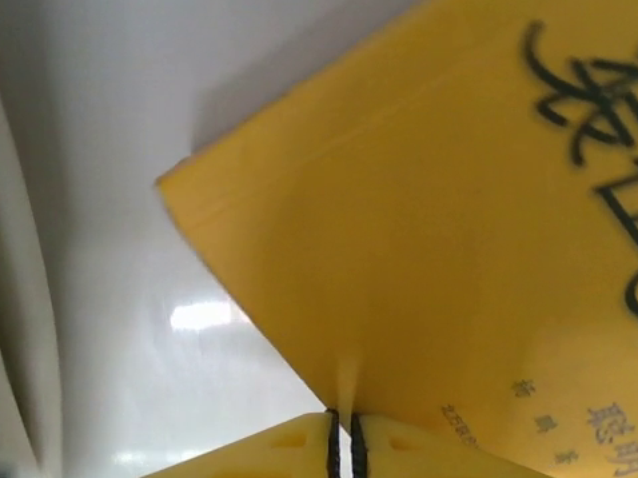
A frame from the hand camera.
**Question:** Next: the point at x=122, y=473 or the point at x=509, y=223, which is closer to the camera?
**Answer:** point at x=509, y=223

**Question:** How much distance separates the camera from the yellow book near x=519, y=238? (Unit: centimeters) Roughly is fine. Number only.
**Answer:** 8

**Question:** How far away does the point at x=342, y=406 sit from the point where this was shot? (Unit: centimeters) Roughly is fine. Number only.
**Answer:** 9

**Question:** What distance is the point at x=431, y=200 from the camera at? (Unit: centimeters) Roughly is fine. Number only.
**Answer:** 8

**Question:** please estimate depth for the point at x=54, y=100
(Unit: centimeters) Roughly is fine. Number only.
**Answer:** 8

**Question:** How far apart, point to point, are the point at x=431, y=200 and the point at x=583, y=419? (Unit: centimeters) Roughly is fine. Number only.
**Answer:** 5

